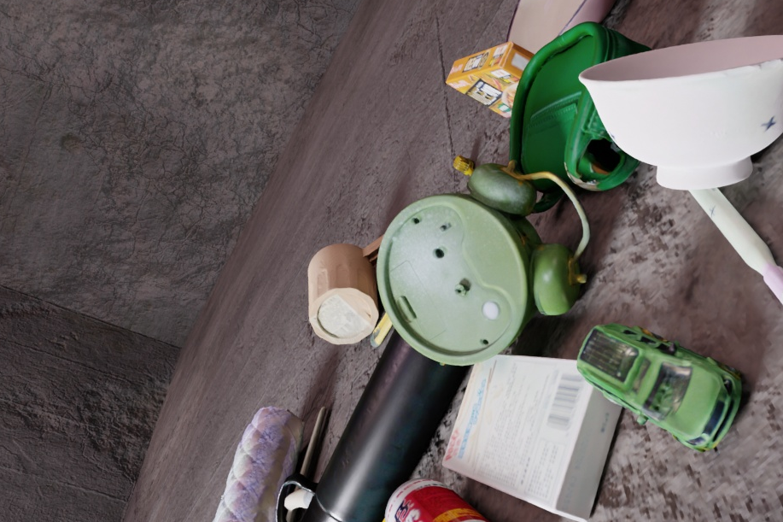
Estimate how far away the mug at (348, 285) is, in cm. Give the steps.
Edge pixels: (344, 243), (344, 344)
Real size ≈ 12.1 cm
Size in pixels = 344 − 243 = 101 px
Focal length ≈ 780 px
Depth = focal length × real size / size in pixels = 780 × 12.1 / 101 = 93.4 cm
